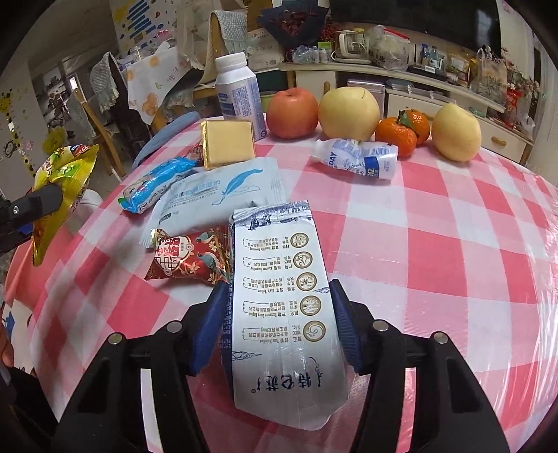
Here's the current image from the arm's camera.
Is the camera more than 12 inches away from point 382,174?
a: Yes
b: No
b
What is the Euclidean distance between point 317,70 and point 114,184?
a: 68.2 inches
b: 118.6 inches
a
the camera and point 298,86 less than 20 inches apart?
a: Yes
b: No
b
Tell me how much more distant point 442,116 is than point 304,324.
a: 0.6 inches
b: 2.1 inches
c: 1.1 inches
d: 3.9 inches
d
nearer the camera? point 231,181 or point 114,184
a: point 114,184
b: point 231,181
b
Report the point-to-point distance between point 304,324 and point 298,86.
a: 54.5 inches
b: 76.4 inches
c: 38.9 inches
a
